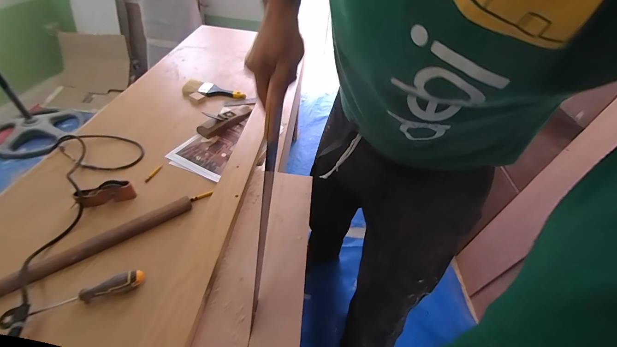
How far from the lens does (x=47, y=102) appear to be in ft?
5.95

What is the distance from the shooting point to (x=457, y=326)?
3.328 feet

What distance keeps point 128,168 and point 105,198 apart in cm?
11.6

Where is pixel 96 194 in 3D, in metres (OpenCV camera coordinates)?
(-0.468, 0.047, 0.579)

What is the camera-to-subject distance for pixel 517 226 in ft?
3.16

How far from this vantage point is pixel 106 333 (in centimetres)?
43.7

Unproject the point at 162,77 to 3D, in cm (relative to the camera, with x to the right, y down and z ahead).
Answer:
(-57.1, -37.4, 102.7)

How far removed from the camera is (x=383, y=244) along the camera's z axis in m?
0.52

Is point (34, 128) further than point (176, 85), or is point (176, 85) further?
point (34, 128)

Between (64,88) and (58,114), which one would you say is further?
(64,88)

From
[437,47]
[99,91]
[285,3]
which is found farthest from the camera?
[99,91]

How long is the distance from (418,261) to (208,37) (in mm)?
1443

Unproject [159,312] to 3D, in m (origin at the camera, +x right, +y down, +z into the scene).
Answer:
(-0.251, 0.234, 0.442)

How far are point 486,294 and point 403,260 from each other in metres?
0.84

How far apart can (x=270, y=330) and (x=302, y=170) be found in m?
1.22

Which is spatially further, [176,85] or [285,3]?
[176,85]

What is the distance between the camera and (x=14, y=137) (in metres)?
1.50

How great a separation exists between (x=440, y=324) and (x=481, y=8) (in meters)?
1.20

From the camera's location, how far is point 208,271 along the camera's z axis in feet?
1.61

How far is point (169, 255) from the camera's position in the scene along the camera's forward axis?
52.4 cm

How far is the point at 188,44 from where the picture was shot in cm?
127.3

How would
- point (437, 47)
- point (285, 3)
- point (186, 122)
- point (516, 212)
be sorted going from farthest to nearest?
point (516, 212) > point (186, 122) > point (285, 3) > point (437, 47)

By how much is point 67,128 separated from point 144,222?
174.1 centimetres
